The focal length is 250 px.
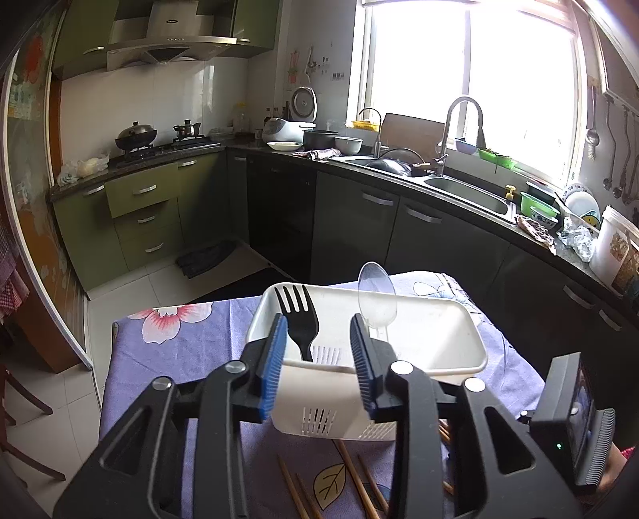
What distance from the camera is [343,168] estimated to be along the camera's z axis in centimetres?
90.8

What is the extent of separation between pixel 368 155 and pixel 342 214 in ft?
1.764

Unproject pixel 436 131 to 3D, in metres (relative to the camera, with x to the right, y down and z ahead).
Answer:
(0.626, -0.687, 1.053)

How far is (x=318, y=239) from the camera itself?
1183 mm

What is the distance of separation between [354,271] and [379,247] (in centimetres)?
19.0

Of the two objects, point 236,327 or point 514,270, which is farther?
point 514,270

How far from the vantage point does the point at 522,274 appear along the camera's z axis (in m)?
0.550

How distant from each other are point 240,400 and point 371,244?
933 mm

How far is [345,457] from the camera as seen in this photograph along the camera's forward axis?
0.607ft

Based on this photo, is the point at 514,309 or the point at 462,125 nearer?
the point at 514,309

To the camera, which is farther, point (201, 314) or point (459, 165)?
point (459, 165)

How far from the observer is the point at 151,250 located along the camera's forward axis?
55.68 inches

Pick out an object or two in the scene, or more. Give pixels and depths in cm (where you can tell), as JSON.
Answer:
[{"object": "white slotted utensil holder", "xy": [328, 399], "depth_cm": 13.7}, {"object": "black fork", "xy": [300, 315], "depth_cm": 16.3}, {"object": "sink counter", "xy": [467, 192], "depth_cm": 94.8}, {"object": "clear plastic spoon", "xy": [376, 296]}]

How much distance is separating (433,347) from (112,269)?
1.812m

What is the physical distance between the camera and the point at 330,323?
0.565 ft

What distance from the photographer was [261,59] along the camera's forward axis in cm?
155.4

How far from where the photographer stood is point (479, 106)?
0.681 metres

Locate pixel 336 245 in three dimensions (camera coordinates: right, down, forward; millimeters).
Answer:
(86, -72, 1105)
